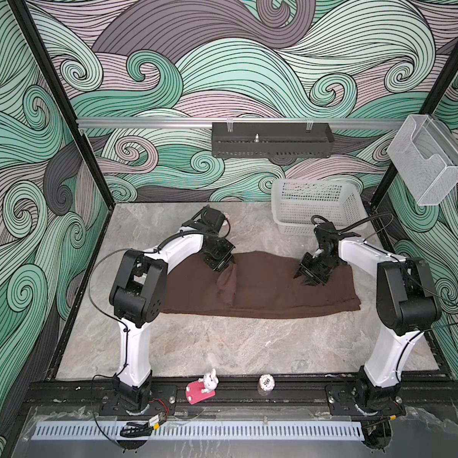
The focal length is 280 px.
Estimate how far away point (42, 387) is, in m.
0.78
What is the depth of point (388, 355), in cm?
58.0
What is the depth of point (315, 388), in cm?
77.8
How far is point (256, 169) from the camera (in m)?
1.15
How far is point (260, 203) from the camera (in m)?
1.26
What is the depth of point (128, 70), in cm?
86.8
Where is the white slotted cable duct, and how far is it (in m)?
(281, 430), 0.709 m
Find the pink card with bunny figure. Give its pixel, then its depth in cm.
(203, 389), 72.1 cm
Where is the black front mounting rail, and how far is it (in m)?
(426, 394), 0.760 m
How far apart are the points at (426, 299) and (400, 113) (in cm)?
74.3
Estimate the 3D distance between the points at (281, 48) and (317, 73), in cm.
14.2
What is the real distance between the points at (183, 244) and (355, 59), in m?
0.77
